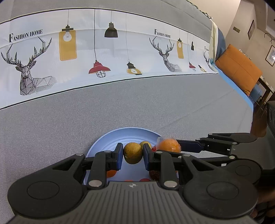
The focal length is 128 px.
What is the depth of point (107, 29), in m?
0.397
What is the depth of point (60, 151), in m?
0.212
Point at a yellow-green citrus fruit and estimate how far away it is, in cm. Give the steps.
Pixel: (133, 153)
Edges: (133, 142), (133, 164)
Size in pixels = 164 - 142 = 22 px
Physical size: about 2.5 cm
Depth = focal length * physical size / size in pixels = 128 * 2.5 / 22 = 14.5 cm
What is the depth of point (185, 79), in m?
0.585
